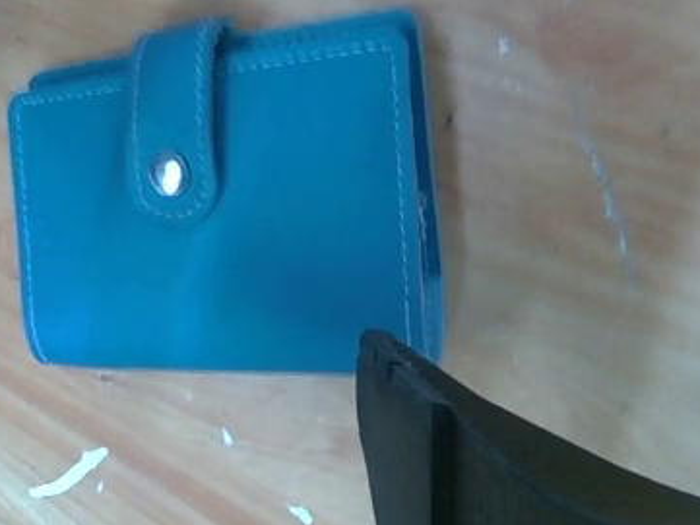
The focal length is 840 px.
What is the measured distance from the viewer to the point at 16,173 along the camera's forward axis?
7.97 inches

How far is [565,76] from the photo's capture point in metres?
0.177

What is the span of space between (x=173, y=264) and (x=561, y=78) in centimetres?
9.2

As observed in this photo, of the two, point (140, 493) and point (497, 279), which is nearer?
point (497, 279)

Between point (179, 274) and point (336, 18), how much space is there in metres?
0.068

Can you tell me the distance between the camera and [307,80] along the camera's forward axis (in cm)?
17.6

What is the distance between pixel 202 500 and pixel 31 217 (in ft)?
0.285

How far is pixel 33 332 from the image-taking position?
0.206 metres

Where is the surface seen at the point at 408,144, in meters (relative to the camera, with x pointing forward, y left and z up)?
(0.171, -0.011, 0.024)

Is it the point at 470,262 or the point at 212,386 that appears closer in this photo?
the point at 470,262

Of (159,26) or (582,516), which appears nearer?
(582,516)

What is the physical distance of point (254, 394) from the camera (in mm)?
210

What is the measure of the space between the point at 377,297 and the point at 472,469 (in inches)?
3.46

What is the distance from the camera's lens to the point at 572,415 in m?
0.187

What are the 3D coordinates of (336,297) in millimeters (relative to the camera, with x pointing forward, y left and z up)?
(179, 4, -7)

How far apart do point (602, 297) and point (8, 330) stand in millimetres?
158

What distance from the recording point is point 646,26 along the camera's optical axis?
6.74 inches

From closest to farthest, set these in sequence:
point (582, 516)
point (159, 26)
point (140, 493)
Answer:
1. point (582, 516)
2. point (159, 26)
3. point (140, 493)

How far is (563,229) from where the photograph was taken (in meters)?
0.182

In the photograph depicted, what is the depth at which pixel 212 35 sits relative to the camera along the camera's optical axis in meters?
0.181

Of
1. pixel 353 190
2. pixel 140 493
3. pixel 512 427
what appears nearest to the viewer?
pixel 512 427

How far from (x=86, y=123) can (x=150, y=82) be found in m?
0.024

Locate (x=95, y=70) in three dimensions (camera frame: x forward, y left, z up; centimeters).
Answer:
(19.7, 6.2, 4.7)
